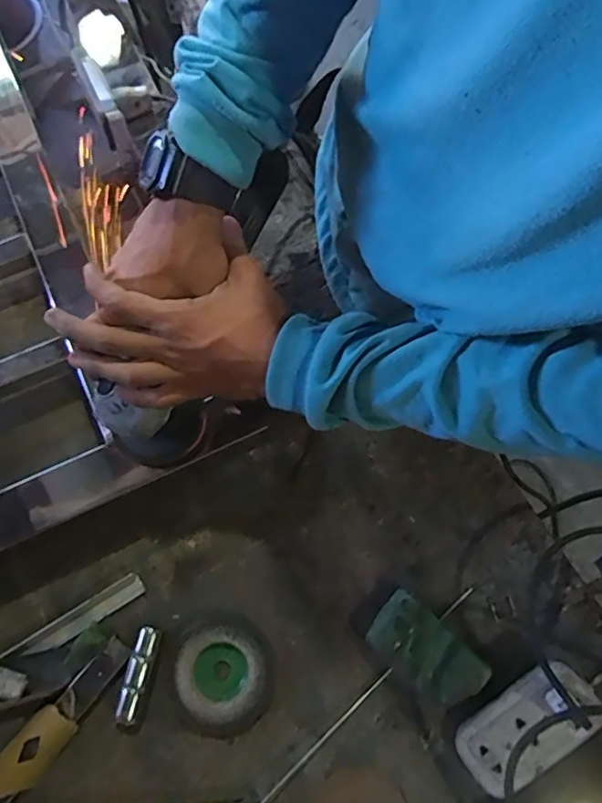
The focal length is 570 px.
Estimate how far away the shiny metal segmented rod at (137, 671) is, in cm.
50.5
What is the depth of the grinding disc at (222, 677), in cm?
50.1
